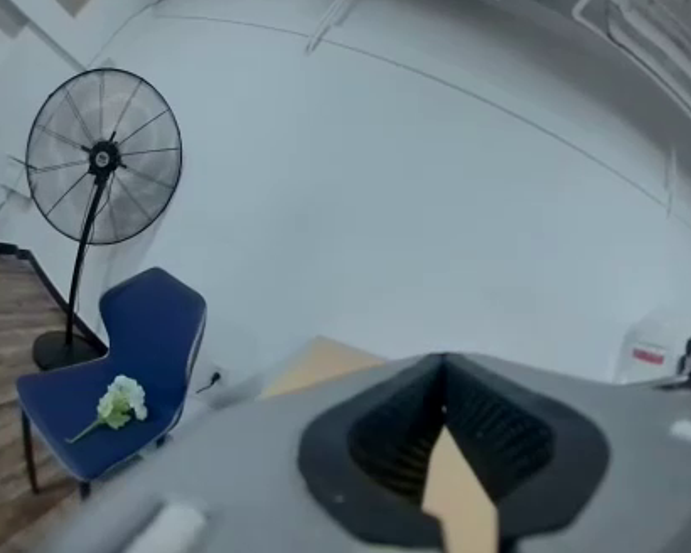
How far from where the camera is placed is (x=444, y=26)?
1046mm

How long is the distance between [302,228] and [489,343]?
3.340 ft

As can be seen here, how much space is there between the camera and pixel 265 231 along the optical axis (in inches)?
47.15

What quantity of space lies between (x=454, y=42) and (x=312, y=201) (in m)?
1.30

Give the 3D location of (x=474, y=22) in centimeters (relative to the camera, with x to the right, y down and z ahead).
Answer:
(71.7, -167.6, 101.3)

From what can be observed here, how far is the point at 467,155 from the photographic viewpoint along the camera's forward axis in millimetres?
1051

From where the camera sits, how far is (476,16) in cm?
100.8

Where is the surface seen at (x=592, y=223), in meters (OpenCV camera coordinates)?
(1.346, -0.251, 0.949)

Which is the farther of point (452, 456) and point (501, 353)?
point (501, 353)

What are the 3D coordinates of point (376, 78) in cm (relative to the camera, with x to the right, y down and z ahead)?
(9.9, -104.1, 110.8)

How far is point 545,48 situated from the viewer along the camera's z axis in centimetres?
93.6

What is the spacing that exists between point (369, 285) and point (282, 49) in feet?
4.67

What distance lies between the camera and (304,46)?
1161mm

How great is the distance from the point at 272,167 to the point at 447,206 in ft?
2.83

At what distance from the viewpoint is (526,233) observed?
1.02 metres

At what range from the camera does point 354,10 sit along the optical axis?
1.13 metres

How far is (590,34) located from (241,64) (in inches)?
103.23

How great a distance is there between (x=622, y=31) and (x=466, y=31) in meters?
1.01

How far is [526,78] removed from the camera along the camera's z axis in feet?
3.20

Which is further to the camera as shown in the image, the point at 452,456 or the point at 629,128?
the point at 629,128

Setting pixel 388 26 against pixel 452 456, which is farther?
pixel 388 26
